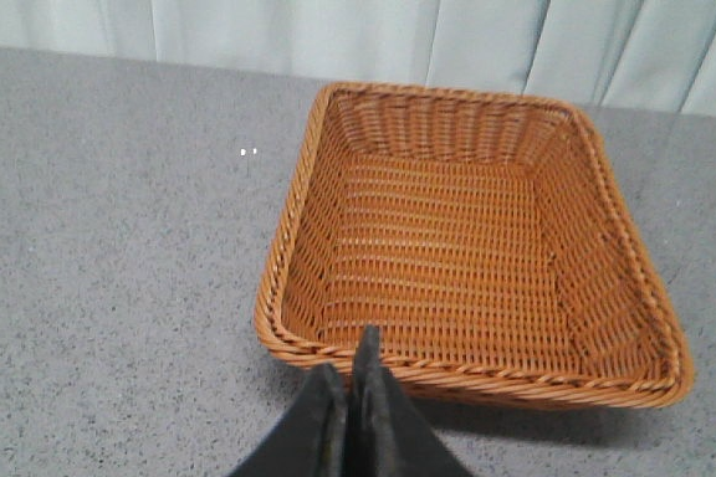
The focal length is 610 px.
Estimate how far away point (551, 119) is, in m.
0.556
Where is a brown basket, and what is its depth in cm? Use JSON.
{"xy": [456, 220], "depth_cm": 50.7}
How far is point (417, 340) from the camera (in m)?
0.403
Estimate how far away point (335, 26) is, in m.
0.681
